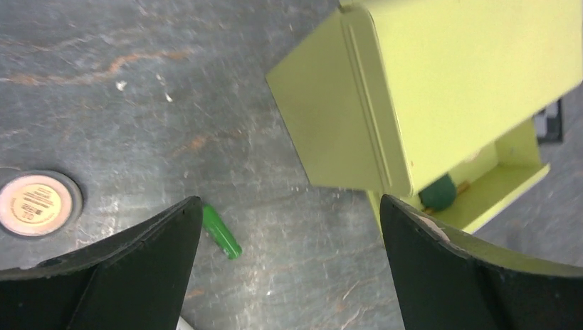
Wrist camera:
**Question:** What's the camera's distance to the spot at pixel 261,207?
**Answer:** about 0.376 metres

**Question:** Depth-wise, the spot at pixel 410,278 or the spot at pixel 265,96: which comes first?
**Answer:** the spot at pixel 410,278

**Question:** Depth-wise, the spot at pixel 152,81 or the spot at pixel 317,281: which comes first?
**Answer:** the spot at pixel 152,81

**Question:** Of the spot at pixel 408,134 and the spot at pixel 345,158, which is a longer way from the camera?
**Answer:** the spot at pixel 345,158

